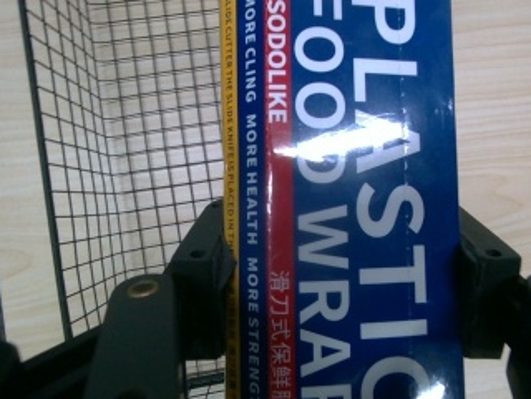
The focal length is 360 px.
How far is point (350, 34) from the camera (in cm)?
6.7
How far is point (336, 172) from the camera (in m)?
0.07
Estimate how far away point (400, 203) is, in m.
0.07
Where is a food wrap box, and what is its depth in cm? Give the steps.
Location: (342, 203)
Endpoints: (225, 200), (457, 197)
Span in the image = √((457 - 225)² + (200 - 197)²) = 232 px
Physical span ≈ 4.4 cm
Depth = focal length × physical span / span in the image = 360 × 4.4 / 232 = 6.8 cm
